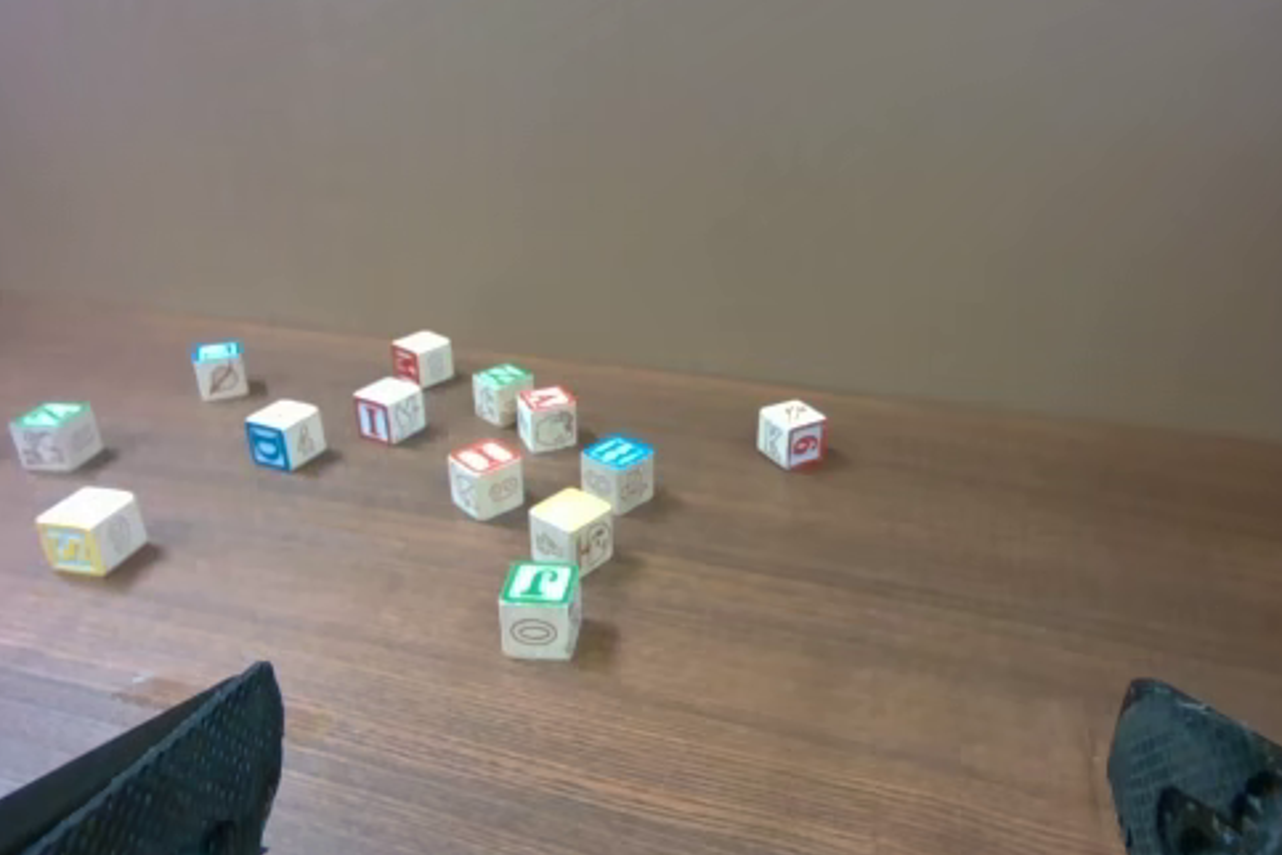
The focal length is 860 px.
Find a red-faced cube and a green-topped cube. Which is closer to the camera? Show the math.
Red-faced cube: at (792, 423), depth ≈ 51.7 cm
Green-topped cube: at (542, 582), depth ≈ 36.5 cm
Comparison: 36.5 < 51.7
Closer to the camera: green-topped cube
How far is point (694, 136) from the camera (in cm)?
58.2
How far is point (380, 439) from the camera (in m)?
0.54
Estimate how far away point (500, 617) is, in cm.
39.2
